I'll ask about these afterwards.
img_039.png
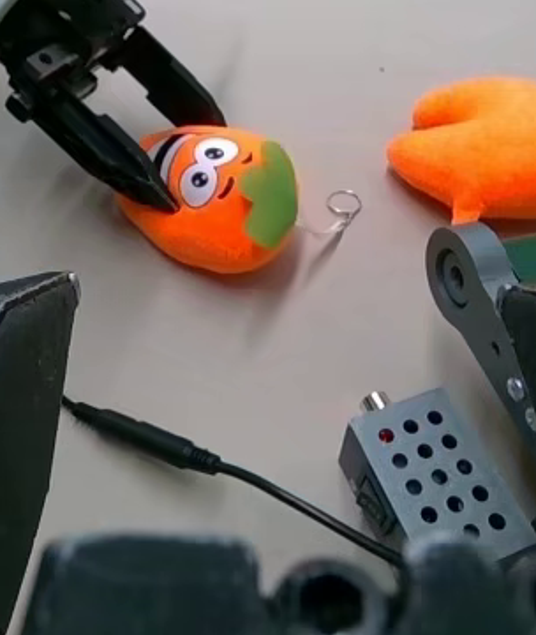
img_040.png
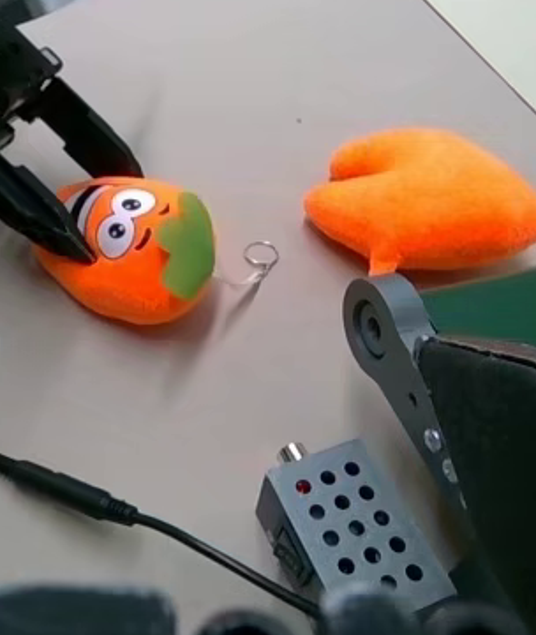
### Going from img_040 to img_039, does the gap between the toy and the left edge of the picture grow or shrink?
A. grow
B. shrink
A

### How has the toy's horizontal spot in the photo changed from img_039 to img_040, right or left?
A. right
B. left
B

